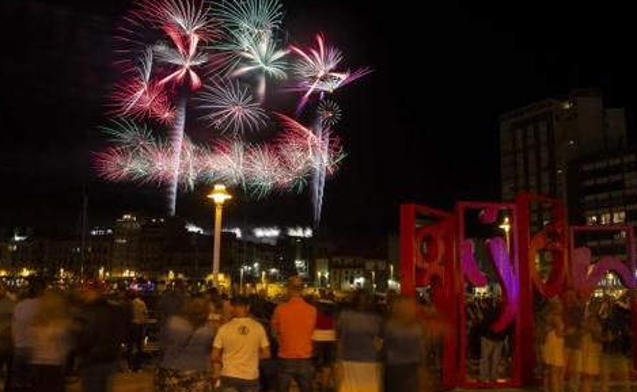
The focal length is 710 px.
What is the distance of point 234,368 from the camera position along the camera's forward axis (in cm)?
766

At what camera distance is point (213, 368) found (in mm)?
7755

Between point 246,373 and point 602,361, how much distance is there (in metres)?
6.59

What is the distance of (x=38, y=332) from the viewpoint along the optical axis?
7504mm

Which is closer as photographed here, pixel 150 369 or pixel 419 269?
pixel 419 269

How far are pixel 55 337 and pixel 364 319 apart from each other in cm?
339

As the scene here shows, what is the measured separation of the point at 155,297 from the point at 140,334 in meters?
15.6

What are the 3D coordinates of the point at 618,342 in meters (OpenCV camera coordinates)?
(8.27, 4.04, 19.58)

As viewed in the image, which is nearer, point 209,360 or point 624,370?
point 209,360

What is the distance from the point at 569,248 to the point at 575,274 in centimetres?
61

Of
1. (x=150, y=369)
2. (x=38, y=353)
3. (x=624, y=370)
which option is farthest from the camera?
(x=150, y=369)

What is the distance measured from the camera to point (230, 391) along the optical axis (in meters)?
7.67

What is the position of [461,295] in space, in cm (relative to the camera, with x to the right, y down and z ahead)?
(265, 184, 1318)

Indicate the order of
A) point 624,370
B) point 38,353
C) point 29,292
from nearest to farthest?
point 38,353 < point 29,292 < point 624,370

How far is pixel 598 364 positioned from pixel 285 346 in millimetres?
5622

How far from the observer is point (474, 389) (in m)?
13.1

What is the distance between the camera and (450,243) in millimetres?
13551

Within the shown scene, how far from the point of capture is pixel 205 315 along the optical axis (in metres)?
7.75

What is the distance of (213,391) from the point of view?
8.71 meters

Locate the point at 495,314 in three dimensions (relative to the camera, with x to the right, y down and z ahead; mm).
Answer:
(3559, 2381, 14304)

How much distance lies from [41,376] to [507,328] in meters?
9.45

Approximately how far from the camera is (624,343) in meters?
19.4

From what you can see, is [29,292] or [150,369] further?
[150,369]
